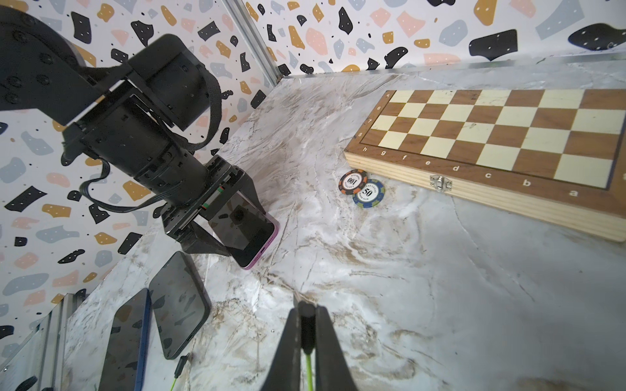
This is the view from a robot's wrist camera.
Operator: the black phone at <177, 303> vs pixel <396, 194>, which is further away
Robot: the black phone at <177, 303>
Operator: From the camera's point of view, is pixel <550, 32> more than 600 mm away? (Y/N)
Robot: N
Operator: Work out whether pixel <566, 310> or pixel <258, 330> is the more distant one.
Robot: pixel <258, 330>
